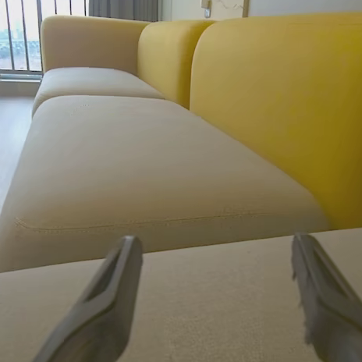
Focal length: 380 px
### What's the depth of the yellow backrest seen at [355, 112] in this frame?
691 millimeters

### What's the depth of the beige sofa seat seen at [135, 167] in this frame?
766 millimeters

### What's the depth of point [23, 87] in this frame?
3601 millimeters

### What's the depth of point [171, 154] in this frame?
858 millimeters

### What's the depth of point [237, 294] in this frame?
343 millimeters

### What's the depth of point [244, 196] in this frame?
685 millimeters

